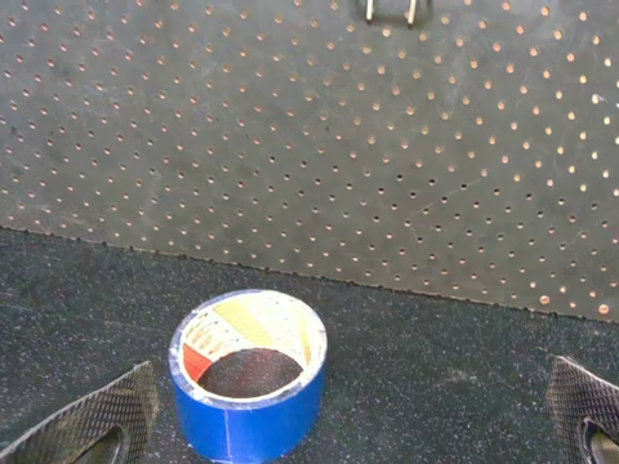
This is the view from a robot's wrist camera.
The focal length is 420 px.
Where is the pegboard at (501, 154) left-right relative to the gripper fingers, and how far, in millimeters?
right 107

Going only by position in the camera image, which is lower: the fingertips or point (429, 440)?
point (429, 440)

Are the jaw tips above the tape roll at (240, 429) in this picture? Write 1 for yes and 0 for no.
1

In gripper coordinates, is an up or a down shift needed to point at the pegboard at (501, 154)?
down

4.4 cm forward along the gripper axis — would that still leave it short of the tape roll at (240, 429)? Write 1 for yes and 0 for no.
1

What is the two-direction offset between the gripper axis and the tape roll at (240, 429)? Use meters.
left 0.058, down 0.112

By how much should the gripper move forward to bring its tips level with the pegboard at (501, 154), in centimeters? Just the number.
23.9

